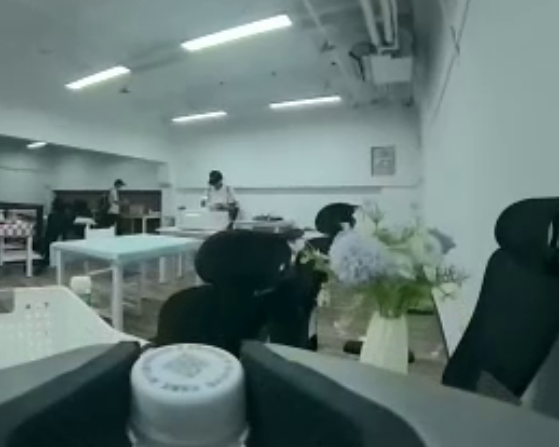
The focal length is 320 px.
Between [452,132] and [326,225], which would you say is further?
[452,132]

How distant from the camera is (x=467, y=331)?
1.082 metres

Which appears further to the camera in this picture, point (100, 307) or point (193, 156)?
point (193, 156)

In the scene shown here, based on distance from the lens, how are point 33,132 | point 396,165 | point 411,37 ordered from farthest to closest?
1. point 396,165
2. point 33,132
3. point 411,37

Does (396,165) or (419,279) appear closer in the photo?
(419,279)

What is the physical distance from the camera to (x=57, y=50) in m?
3.940

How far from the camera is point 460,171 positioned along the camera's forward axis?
2477 mm

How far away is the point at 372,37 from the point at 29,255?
16.658ft

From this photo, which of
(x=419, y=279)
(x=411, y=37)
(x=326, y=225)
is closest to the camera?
(x=419, y=279)

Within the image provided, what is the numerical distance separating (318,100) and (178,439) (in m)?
6.064

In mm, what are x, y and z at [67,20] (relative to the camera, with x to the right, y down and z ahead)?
(-2748, -2769, 3256)

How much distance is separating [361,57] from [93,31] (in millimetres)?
3736

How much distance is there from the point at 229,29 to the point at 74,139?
3619 mm

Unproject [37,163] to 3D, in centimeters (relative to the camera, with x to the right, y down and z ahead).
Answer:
(-414.4, -99.0, 454.8)

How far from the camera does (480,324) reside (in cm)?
102.6

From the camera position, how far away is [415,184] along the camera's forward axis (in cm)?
627.5

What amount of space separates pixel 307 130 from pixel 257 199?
170.2 centimetres

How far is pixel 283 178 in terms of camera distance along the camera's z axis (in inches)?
256.98

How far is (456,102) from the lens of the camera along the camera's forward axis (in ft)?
7.717

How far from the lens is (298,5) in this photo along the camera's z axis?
3.613 meters

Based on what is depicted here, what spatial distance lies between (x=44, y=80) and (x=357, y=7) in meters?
4.895

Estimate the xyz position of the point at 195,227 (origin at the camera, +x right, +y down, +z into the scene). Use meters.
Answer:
(-1.084, 0.070, 4.165)

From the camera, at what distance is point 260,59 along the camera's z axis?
4.899 meters
